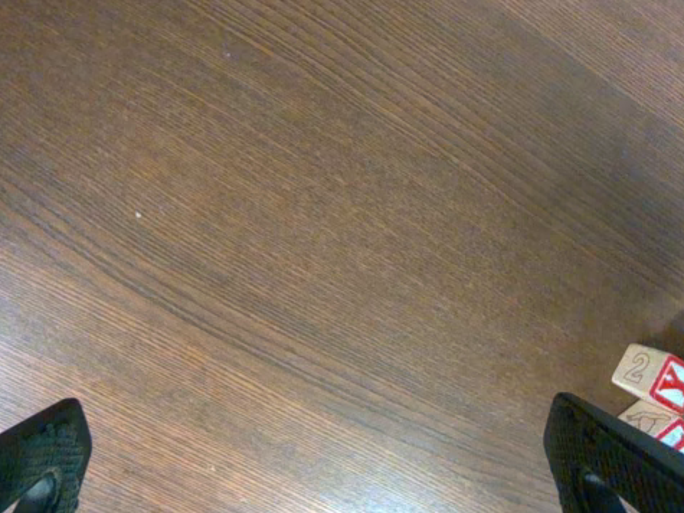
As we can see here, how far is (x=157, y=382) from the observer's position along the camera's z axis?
10.67 inches

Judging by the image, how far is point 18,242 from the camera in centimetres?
25.5

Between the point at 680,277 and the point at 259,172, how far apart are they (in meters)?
0.29

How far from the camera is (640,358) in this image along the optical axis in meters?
0.31

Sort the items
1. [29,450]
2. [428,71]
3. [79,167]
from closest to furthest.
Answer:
[29,450]
[79,167]
[428,71]

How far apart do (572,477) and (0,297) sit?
0.950 ft

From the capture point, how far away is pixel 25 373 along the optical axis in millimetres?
258

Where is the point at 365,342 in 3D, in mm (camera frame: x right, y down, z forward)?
(14, 53, 293)

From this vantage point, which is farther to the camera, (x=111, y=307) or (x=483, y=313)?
(x=483, y=313)

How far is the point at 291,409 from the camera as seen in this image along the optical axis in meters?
0.29

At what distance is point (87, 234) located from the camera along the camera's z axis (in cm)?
26.2

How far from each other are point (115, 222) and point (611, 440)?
26.0cm

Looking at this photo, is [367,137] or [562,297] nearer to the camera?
[367,137]

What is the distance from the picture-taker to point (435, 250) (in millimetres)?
299

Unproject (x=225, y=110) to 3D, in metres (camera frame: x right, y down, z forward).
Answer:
(-0.069, -0.087, 0.274)

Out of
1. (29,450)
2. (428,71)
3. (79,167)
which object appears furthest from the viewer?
(428,71)

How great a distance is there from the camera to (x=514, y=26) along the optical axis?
0.30 meters

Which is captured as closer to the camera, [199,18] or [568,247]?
[199,18]

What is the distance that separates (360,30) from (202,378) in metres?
0.23

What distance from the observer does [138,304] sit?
10.55 inches

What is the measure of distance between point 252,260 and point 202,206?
0.142 feet

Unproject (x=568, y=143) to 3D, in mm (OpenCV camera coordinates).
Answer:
(148, -74, 313)

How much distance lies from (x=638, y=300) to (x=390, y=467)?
0.20 metres
